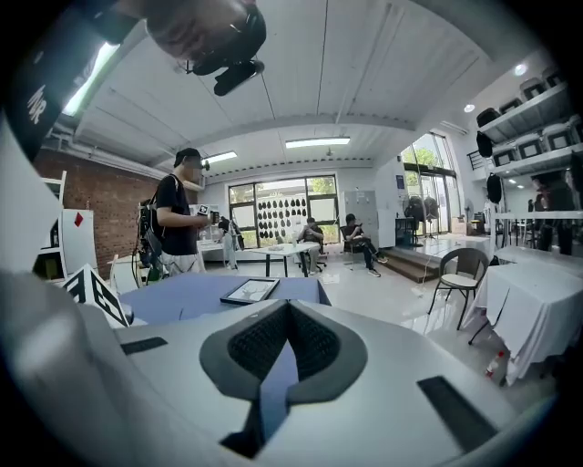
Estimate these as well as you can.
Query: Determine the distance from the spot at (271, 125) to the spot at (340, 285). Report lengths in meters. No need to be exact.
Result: 2.98 meters
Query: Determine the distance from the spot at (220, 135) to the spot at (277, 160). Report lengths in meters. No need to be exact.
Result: 1.81 meters
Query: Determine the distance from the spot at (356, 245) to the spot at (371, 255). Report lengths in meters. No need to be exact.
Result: 0.36 meters
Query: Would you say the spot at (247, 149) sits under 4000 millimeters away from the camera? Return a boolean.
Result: True
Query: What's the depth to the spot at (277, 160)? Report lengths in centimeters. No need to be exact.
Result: 365 centimeters
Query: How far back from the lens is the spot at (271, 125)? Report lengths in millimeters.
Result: 2027 millimeters
